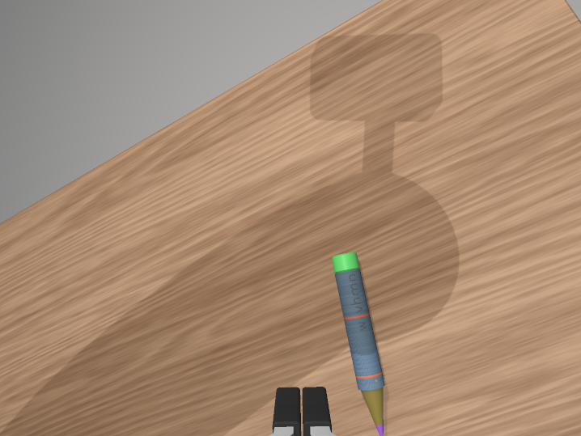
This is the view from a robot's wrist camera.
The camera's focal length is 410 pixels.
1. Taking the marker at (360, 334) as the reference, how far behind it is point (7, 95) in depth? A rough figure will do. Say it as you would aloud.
Forty inches.
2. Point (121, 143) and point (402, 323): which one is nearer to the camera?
Point (402, 323).
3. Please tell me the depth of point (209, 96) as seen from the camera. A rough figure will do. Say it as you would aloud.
Forty-two inches.
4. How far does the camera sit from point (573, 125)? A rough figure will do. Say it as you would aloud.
Ten inches.
